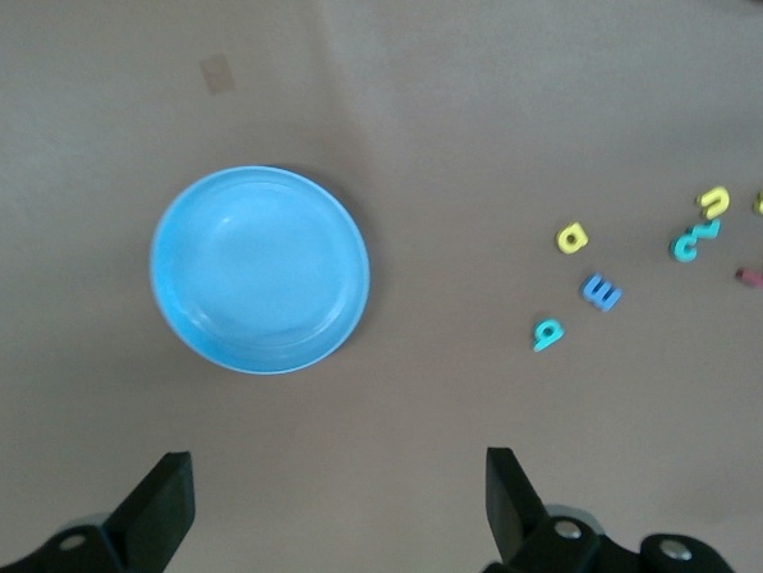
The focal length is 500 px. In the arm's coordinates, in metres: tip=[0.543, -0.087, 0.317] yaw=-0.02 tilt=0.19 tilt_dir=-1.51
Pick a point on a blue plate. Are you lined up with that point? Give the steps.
Blue plate: at (260, 262)
Where the gripper would land: (356, 249)
Error right in the picture ≈ -0.091 m
Error up in the picture ≈ -0.014 m
Picture right, in the arm's axes = (cos(yaw), sin(yaw)) = (cos(-0.02), sin(-0.02)) = (1.000, -0.020)
Picture up, in the arm's axes = (-sin(yaw), cos(yaw)) = (0.020, 1.000)
Move = error right × picture right + error up × picture up = -0.091 × (1.000, -0.020) + (-0.014) × (0.020, 1.000) = (-0.091, -0.012) m
Goal = tip + move = (0.543, -0.087) + (-0.091, -0.012) = (0.452, -0.099) m
Length of the move = √((-0.091)² + (-0.012)²) = 0.092 m
Lined up (within 0.02 m)? 0.092 ≥ 0.02, so no
